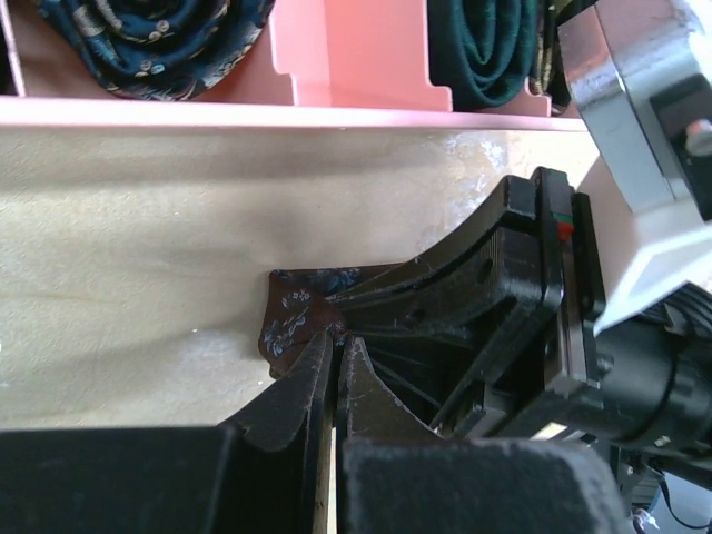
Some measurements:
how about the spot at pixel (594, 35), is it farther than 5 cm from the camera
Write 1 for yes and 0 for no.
1
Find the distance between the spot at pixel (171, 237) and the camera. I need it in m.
0.175
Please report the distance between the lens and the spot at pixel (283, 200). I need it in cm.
20.1
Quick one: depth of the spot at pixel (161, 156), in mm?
169
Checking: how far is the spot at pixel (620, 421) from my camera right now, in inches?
5.4
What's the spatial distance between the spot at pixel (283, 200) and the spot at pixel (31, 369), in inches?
4.6
